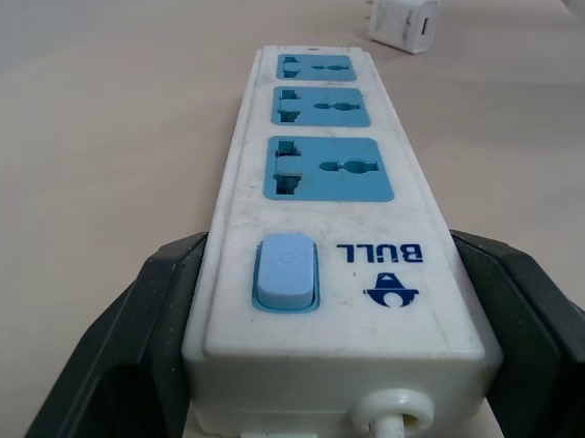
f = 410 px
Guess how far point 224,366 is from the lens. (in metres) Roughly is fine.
The camera is 0.07 m from point 224,366.
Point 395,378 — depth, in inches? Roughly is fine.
3 in, roughly.
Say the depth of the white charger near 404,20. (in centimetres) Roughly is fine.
Looks like 27 cm.
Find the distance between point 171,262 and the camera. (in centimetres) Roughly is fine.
Point 171,262 sits about 8 cm away.
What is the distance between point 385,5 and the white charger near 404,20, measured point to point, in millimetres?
Just about 19 mm.
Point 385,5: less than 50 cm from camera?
Yes.
